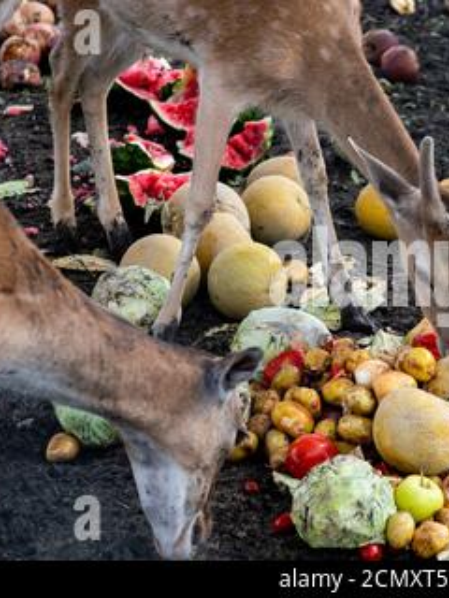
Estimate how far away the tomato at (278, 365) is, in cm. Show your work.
Edge pixels: (262, 374), (303, 354)
True span ~ 22.6 cm
Apparent span = sqrt((303 - 262)**2 + (374 - 354)**2) = 46 px
Focal length ~ 1180 px
Distance = focal length * true span / apparent span = 1180 * 22.6 / 46 = 579.7 cm
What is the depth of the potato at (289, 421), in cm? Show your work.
Edge pixels: (273, 407), (312, 430)
True span ~ 21.5 cm
Apparent span = sqrt((312 - 273)**2 + (430 - 407)**2) = 45 px
Distance = focal length * true span / apparent span = 1180 * 21.5 / 45 = 563.8 cm
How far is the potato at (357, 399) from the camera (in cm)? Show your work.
Edge pixels: (342, 402), (376, 402)
True span ~ 16.0 cm
Apparent span = 376 - 342 = 34 px
Distance = focal length * true span / apparent span = 1180 * 16.0 / 34 = 555.3 cm
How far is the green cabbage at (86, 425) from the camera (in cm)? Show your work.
Edge pixels: (54, 415), (119, 438)
True span ~ 32.6 cm
Apparent span = sqrt((119 - 54)**2 + (438 - 415)**2) = 69 px
Distance = focal length * true span / apparent span = 1180 * 32.6 / 69 = 557.5 cm
